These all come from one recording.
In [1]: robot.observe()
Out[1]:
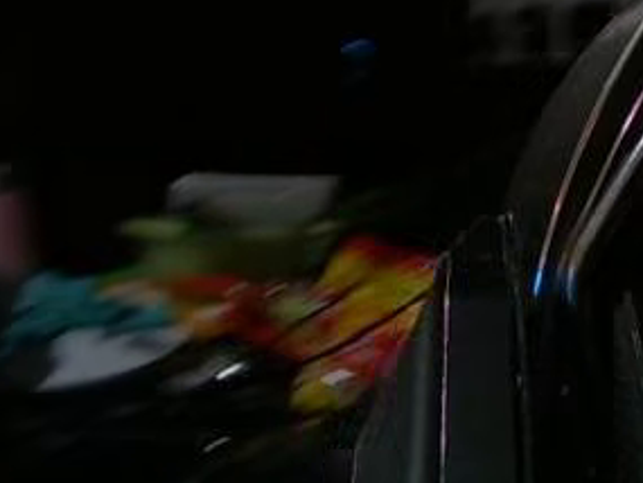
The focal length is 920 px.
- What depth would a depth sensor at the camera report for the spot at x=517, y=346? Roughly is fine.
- Roughly 8 centimetres from the viewpoint.
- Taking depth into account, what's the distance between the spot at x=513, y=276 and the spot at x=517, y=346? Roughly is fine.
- Around 1 centimetre.
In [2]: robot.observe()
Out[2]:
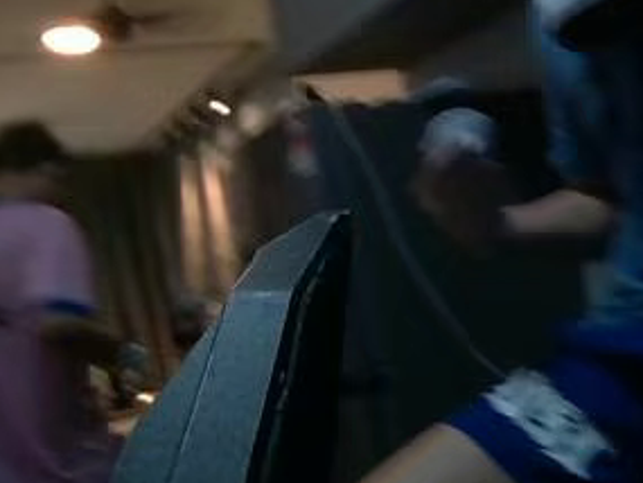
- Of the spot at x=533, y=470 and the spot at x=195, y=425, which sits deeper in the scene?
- The more distant is the spot at x=533, y=470.
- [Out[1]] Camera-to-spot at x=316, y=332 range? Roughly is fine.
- Roughly 74 centimetres from the viewpoint.
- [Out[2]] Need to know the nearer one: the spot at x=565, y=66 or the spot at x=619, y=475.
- The nearer one is the spot at x=619, y=475.
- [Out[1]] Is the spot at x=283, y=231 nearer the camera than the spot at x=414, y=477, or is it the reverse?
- The spot at x=414, y=477 is closer to the camera.
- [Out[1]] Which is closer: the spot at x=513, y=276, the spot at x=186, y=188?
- the spot at x=513, y=276
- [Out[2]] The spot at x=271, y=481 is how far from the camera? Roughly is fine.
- Its depth is about 8 centimetres.
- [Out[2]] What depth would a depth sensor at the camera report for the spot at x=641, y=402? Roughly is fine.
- Maybe 78 centimetres.
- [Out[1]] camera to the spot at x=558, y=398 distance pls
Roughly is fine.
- Roughly 8 centimetres.
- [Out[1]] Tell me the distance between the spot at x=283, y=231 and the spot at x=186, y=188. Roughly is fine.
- Around 11 centimetres, point to point.
